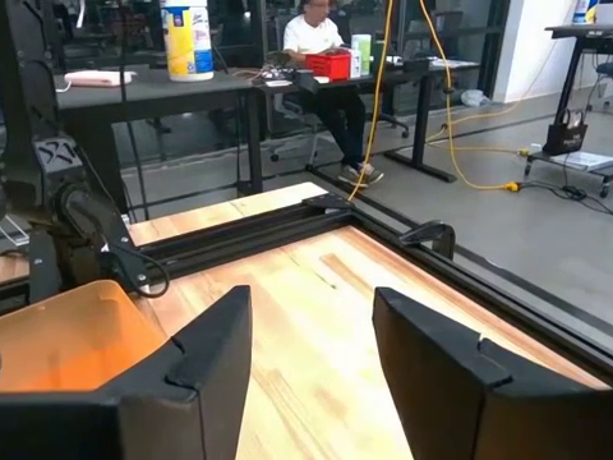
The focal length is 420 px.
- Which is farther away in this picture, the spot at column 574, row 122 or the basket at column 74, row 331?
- The farther one is the spot at column 574, row 122.
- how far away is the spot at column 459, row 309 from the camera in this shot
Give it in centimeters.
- The camera is 44.6 cm from the spot at column 459, row 309.
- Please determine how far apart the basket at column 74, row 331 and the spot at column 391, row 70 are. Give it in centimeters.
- roughly 254.3 cm
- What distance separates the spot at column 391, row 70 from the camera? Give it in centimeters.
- 256.1 cm, roughly.
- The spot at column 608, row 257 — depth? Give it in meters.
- About 2.125 m.
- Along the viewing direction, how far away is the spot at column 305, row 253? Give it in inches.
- 21.6 in.
